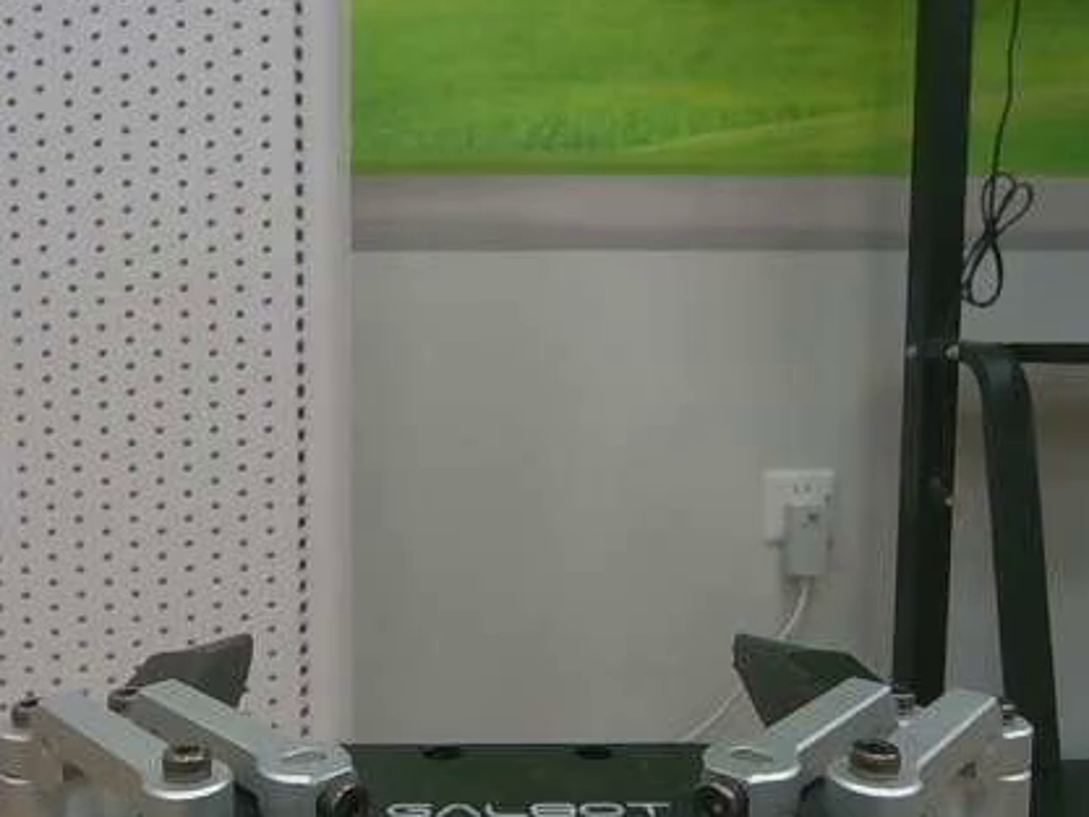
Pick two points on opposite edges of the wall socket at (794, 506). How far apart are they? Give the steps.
Real span ≈ 7.6 cm
Endpoints: (763, 506), (829, 506)
Apparent span = 829 − 763 = 66 px
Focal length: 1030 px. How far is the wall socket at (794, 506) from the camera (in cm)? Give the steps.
Depth = focal length × real span / apparent span = 1030 × 7.6 / 66 = 118.6 cm
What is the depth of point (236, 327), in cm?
64.1
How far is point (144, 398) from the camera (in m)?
0.640
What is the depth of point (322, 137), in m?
0.644
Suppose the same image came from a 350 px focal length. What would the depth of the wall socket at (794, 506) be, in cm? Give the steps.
Depth = focal length × real span / apparent span = 350 × 7.6 / 66 = 40.3 cm
